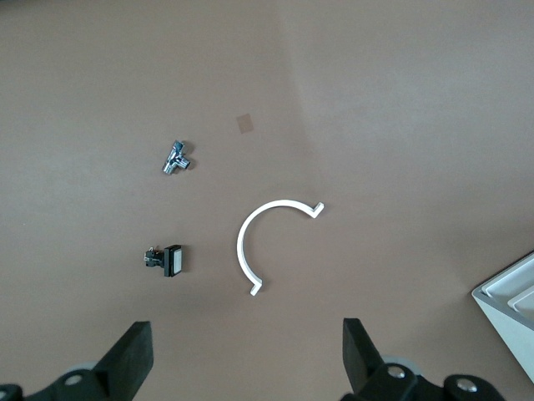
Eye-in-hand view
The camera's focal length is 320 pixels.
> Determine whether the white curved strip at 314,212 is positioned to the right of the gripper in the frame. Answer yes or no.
yes
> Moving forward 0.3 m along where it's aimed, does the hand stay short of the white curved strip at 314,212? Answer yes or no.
yes
